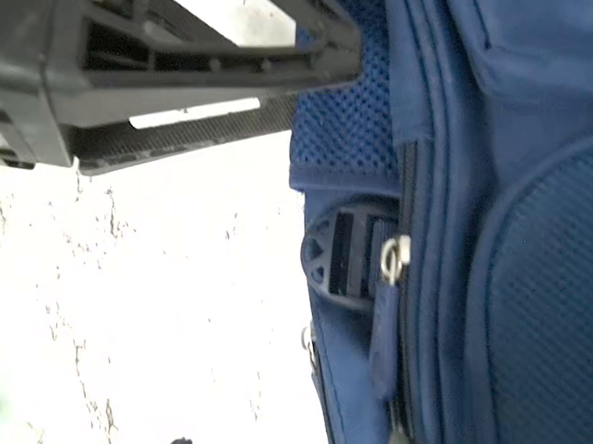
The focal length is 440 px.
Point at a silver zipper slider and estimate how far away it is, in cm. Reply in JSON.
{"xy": [396, 250], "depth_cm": 13.0}
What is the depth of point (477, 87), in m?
0.122
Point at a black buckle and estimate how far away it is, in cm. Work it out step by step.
Location: (339, 252)
Edges: (304, 237), (379, 259)
Size in pixels = √((379 − 304)² + (259 − 237)²) = 78 px
Actual size ≈ 2.6 cm
Depth = focal length × actual size ÷ size in pixels = 440 × 2.6 ÷ 78 = 14.7 cm
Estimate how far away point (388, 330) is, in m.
0.130
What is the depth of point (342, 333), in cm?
14.1
